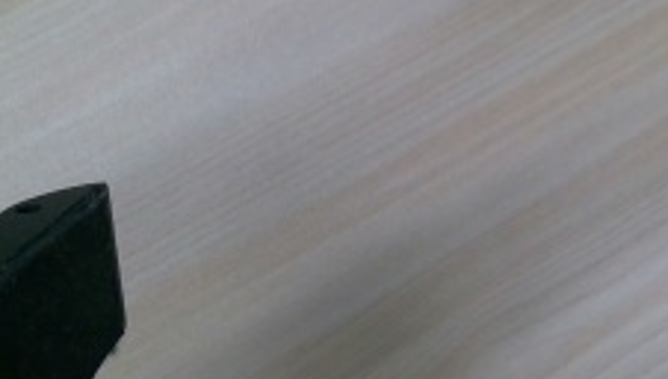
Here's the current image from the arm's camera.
Give the depth of the spot at pixel (447, 288) relative to the camera. Reply in plain English.
The spot at pixel (447, 288) sits about 0.161 m away.

Give the depth of the spot at pixel (571, 4) relative to the camera. Reply in plain English.
The spot at pixel (571, 4) sits about 0.177 m away.

Give the depth of the spot at pixel (560, 48) relative to the camera. Reply in plain English.
The spot at pixel (560, 48) sits about 0.174 m away.

